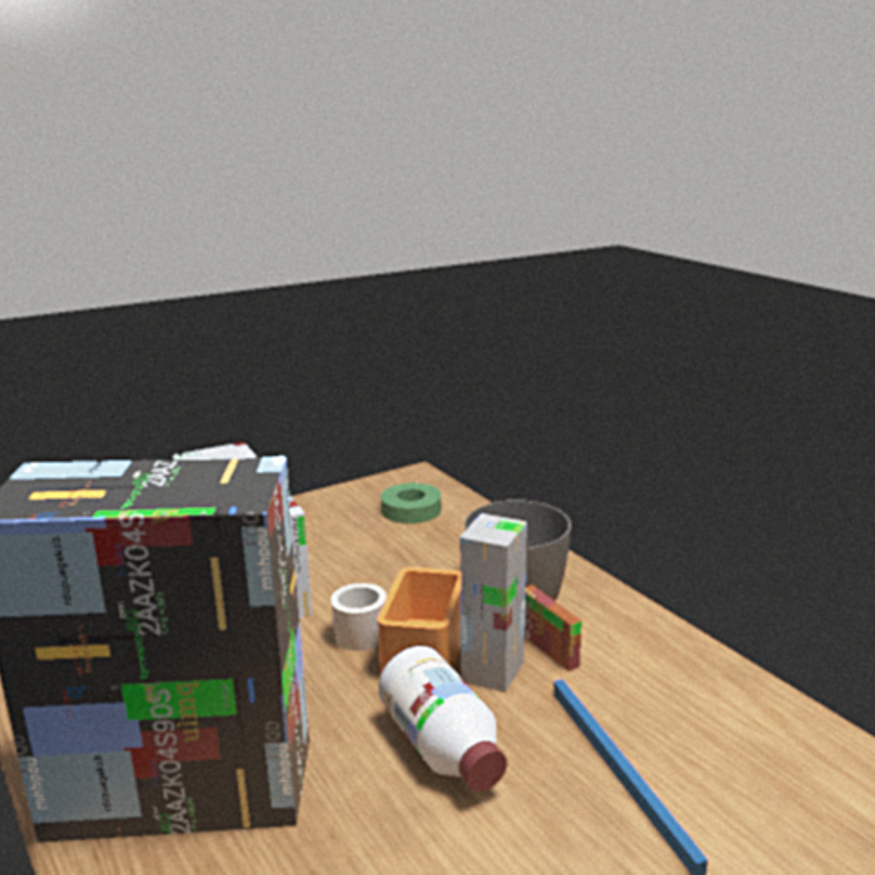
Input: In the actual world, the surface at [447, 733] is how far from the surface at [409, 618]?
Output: 20.5 cm.
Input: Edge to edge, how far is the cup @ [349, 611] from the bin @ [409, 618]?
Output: 0.8 cm.
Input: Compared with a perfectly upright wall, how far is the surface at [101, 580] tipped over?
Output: 0°.
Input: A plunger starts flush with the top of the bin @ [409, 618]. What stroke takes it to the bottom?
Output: 4.9 cm.
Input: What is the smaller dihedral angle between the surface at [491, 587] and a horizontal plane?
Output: 90°.
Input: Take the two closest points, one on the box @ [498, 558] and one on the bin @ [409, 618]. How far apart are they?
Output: 1.0 cm.
